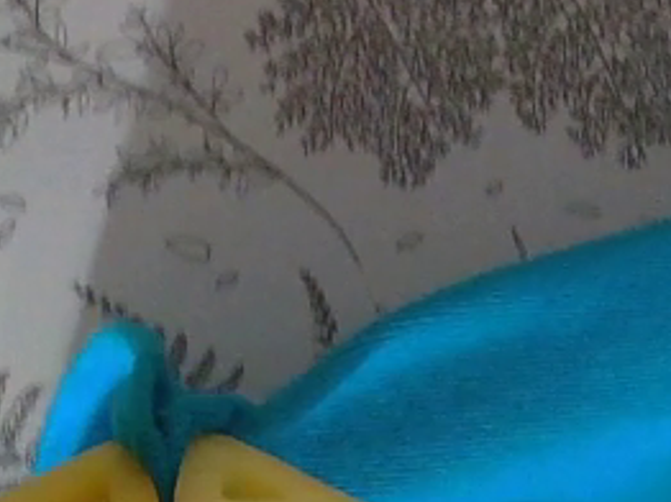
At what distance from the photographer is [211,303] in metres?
0.187

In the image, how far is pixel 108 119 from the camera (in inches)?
7.20

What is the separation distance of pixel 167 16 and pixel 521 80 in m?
0.075

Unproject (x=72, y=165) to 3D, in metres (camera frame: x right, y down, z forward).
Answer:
(-0.048, -0.016, 0.180)

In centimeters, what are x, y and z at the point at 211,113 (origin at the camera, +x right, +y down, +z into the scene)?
(-2.4, -2.6, 19.0)

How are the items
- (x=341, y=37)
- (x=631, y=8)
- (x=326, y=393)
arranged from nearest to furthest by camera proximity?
(x=326, y=393) < (x=341, y=37) < (x=631, y=8)

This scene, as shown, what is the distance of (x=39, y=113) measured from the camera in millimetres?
178

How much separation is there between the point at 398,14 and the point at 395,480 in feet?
0.296

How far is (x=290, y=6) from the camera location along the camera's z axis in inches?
7.75

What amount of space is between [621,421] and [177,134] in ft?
0.315

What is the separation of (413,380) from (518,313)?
23mm

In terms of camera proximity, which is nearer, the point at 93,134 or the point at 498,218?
the point at 93,134

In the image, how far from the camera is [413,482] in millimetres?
184

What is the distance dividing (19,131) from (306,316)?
6.4 centimetres

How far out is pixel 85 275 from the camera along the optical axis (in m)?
0.180

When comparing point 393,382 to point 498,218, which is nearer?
point 393,382

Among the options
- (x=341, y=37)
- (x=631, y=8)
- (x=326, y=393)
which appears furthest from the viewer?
(x=631, y=8)

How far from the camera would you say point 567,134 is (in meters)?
0.216

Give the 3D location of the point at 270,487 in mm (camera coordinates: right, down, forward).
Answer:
(-6, 19, 83)

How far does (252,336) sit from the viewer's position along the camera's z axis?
190mm

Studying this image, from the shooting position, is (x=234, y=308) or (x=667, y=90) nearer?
(x=234, y=308)

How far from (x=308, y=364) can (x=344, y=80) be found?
56 mm

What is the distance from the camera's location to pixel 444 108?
0.206 meters
